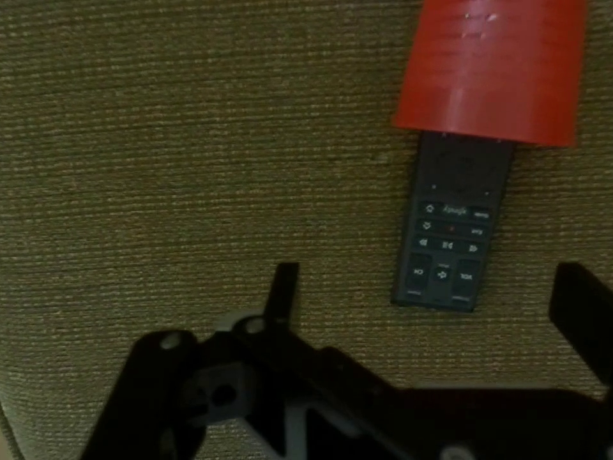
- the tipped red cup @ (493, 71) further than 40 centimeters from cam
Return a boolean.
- False
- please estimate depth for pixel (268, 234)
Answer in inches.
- 10.3 inches
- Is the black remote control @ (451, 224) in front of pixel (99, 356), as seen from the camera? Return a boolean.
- True
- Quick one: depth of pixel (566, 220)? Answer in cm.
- 23.7 centimeters
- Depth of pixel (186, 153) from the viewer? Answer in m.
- 0.254 meters
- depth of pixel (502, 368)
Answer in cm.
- 26.6 centimeters
